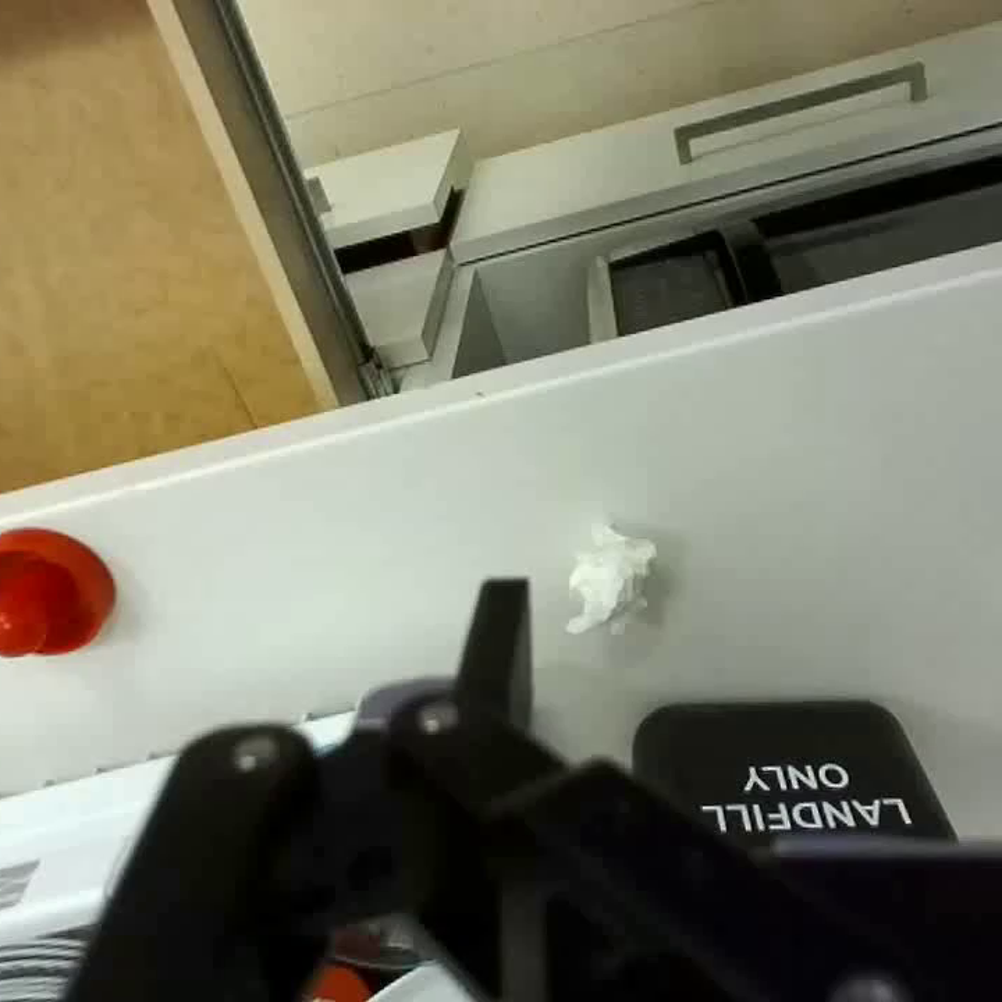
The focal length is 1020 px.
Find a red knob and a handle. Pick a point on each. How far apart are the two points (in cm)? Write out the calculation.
Red knob: pixel (36, 582), depth ≈ 55.0 cm
Handle: pixel (909, 74), depth ≈ 98.3 cm
Gap across the image ≈ 75.2 cm
Depth gap = 98.3 - 55.0 = 43.3 cm
Total distance = √(gap across the image² + depth gap²) = √(75.2² + 43.3²) = 86.8 cm
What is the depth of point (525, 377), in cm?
55.3
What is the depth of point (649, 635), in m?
0.62
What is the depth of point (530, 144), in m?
1.31
